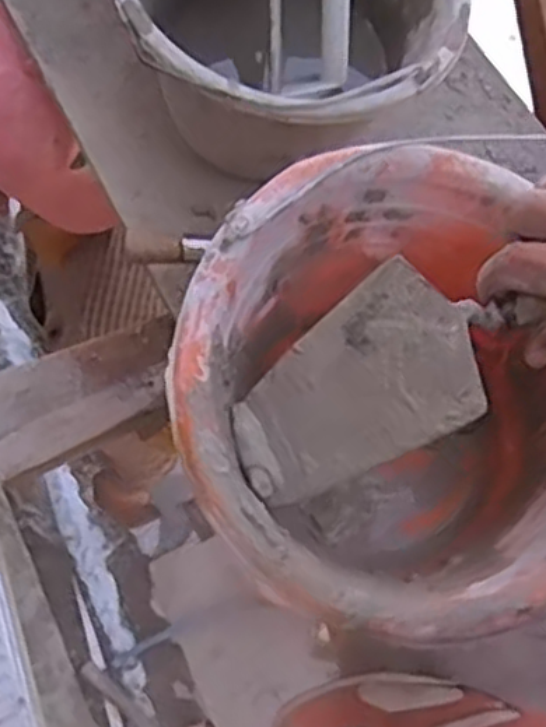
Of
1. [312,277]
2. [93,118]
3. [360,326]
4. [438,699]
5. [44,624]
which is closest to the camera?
[360,326]

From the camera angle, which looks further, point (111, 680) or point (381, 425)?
point (111, 680)

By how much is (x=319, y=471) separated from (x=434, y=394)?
0.236 ft

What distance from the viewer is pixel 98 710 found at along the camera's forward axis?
7.079 feet

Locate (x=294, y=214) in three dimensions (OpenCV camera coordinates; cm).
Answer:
(1.2, -8.3, 48.7)

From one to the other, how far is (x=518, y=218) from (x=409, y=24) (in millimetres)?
319

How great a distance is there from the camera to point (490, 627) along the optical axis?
404 millimetres

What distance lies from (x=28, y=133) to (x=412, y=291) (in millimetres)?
536

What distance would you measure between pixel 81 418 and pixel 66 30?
0.39 metres

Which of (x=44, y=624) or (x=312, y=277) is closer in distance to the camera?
(x=312, y=277)

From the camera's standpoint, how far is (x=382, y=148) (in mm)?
488

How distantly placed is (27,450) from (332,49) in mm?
375

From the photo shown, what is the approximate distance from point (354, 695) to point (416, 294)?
22.9 centimetres

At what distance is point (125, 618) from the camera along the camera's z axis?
221.3 cm

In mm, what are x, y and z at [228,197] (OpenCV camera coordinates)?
(-37, -138, 730)

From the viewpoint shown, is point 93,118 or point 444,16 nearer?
point 444,16

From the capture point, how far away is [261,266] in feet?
1.60

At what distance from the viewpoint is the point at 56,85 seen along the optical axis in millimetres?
754

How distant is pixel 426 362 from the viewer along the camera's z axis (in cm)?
42.8

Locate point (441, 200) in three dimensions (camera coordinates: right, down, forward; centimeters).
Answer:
(9.8, -9.5, 51.0)

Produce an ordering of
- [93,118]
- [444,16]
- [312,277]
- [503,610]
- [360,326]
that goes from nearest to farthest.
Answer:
[503,610] < [360,326] < [312,277] < [444,16] < [93,118]

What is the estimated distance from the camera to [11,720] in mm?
570

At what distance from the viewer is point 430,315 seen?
42.9 cm
